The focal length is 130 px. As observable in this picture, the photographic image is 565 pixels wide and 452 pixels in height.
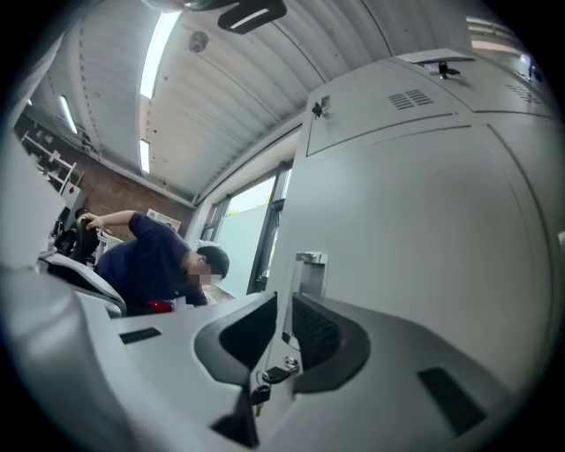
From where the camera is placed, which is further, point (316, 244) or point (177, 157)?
point (177, 157)

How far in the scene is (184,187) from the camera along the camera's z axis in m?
3.246

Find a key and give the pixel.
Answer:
[262,388]

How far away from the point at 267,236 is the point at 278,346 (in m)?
1.252

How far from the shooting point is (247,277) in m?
1.438

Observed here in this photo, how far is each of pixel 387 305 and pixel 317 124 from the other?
0.337m

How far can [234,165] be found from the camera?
2.102 meters

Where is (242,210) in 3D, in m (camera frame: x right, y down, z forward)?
(-0.696, -0.253, 2.172)

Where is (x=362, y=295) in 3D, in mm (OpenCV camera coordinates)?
(68, 60, 98)

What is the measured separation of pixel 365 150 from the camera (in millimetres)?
148

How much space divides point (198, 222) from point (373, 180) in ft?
12.094

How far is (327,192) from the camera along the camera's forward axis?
0.166 m

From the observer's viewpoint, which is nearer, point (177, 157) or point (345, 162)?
point (345, 162)

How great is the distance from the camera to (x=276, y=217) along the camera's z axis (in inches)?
56.89

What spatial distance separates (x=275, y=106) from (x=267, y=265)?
181.8 cm

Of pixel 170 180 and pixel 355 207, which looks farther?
pixel 170 180

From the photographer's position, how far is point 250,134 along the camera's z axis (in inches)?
66.79

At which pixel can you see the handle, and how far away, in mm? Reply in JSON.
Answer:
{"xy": [312, 262], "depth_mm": 143}

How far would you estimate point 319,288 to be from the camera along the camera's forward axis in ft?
0.413
